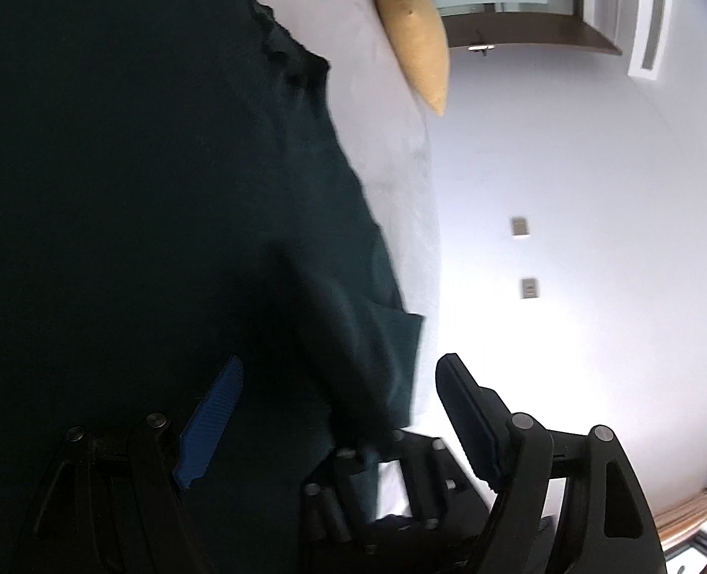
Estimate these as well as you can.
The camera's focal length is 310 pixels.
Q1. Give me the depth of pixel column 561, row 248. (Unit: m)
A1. 1.716

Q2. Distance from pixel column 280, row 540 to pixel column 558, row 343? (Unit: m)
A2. 2.020

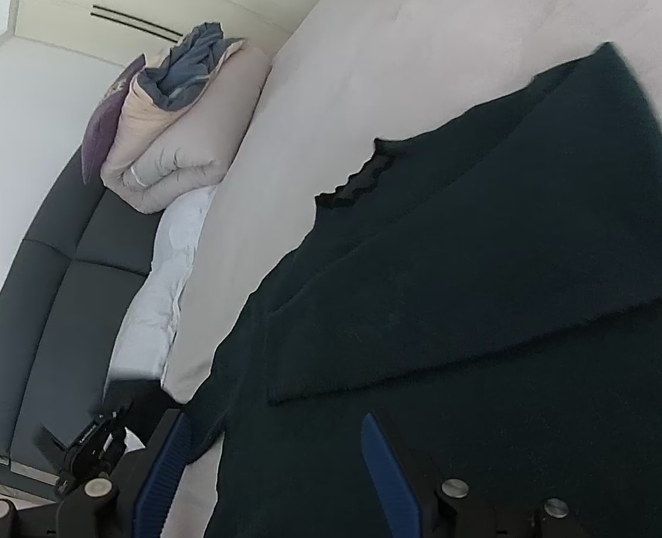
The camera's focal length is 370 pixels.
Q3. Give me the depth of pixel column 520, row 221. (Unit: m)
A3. 0.186

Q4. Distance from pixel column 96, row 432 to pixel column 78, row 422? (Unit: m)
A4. 0.975

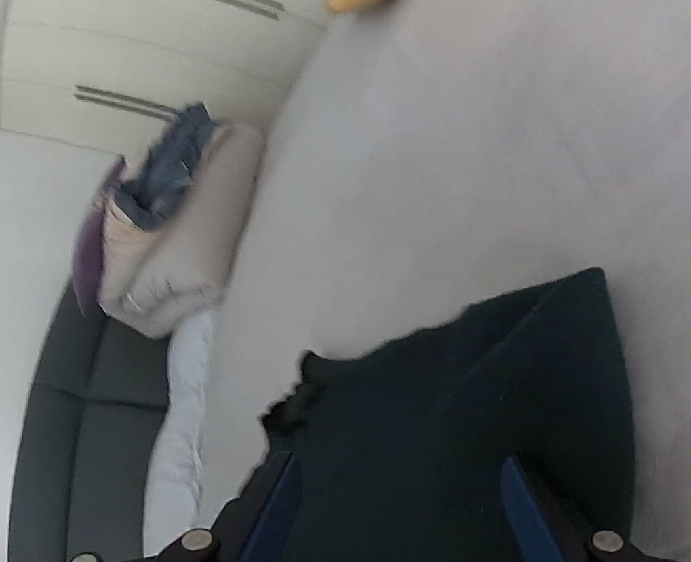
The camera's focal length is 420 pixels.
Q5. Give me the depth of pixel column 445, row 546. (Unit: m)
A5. 0.136

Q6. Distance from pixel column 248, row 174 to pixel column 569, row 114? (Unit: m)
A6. 1.259

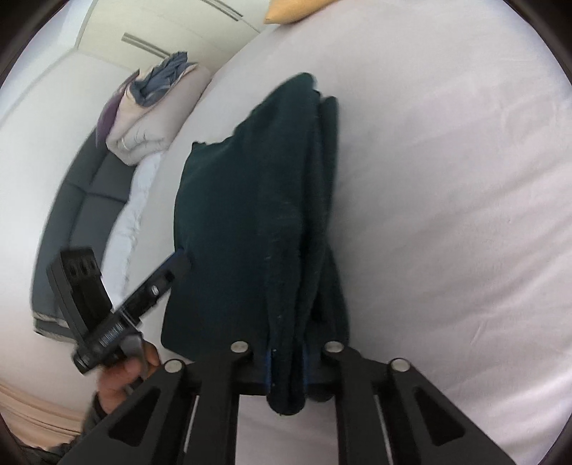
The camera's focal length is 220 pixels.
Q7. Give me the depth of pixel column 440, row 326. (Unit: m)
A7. 0.064

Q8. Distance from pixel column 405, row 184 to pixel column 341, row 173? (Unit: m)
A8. 0.042

